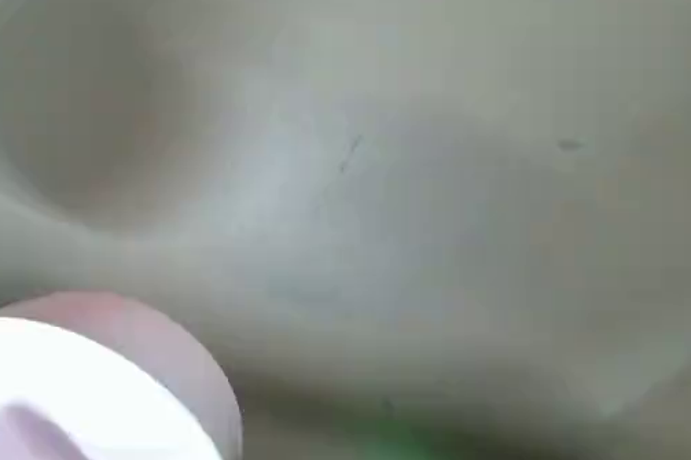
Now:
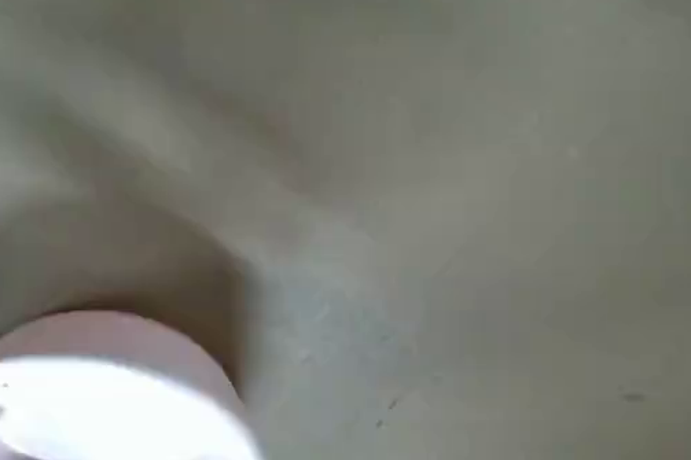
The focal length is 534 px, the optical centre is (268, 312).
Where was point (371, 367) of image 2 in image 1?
[335, 99]
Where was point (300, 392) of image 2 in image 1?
[272, 126]
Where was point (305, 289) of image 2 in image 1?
[274, 7]
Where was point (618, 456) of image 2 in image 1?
[556, 208]
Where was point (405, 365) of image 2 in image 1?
[365, 98]
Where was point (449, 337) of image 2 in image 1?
[404, 66]
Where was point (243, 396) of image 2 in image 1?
[223, 130]
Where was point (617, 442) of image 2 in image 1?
[555, 192]
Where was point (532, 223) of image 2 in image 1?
out of view
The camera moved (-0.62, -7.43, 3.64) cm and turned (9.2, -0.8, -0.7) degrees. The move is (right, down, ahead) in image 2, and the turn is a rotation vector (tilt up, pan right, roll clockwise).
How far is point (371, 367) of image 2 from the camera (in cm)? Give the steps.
Same point in image 1: (335, 99)
Lens distortion: small
Corrected for the turn = (335, 99) rotated by (-9.2, 0.8, 0.7) degrees = (341, 194)
Disparity in y = 194 − 367 = -173 px
Pixels from centre = 194 − 312 = -118 px
Depth = (focal length × move down − pixels from centre × move ahead) / disparity = (534 × (-7.43) − (-118) × 3.64) / (-173) = (-3967.62 − (-429.52)) / (-173) = -3538.1 / (-173) = 20.5 cm
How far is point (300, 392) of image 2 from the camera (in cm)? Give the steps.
Same point in image 1: (272, 126)
Lens distortion: small
Corrected for the turn = (272, 126) rotated by (-9.2, 0.8, 0.7) degrees = (281, 218)
Disparity in y = 218 − 392 = -174 px
Pixels from centre = 218 − 312 = -94 px
Depth = (focal length × move down − pixels from centre × move ahead) / disparity = (534 × (-7.43) − (-94) × 3.64) / (-174) = (-3967.62 − (-342.16)) / (-174) = -3625.46 / (-174) = 20.8 cm
